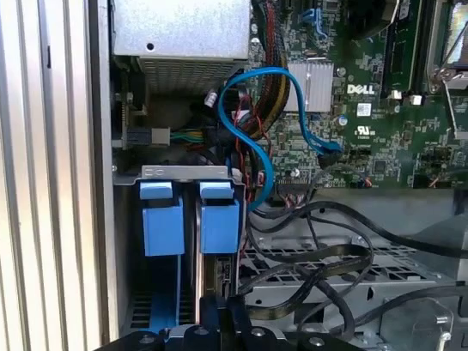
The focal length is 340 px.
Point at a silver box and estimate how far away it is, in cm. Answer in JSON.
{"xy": [188, 41], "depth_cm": 15.3}
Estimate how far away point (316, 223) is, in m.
0.345
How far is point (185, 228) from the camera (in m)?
0.191
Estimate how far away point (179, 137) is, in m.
0.240
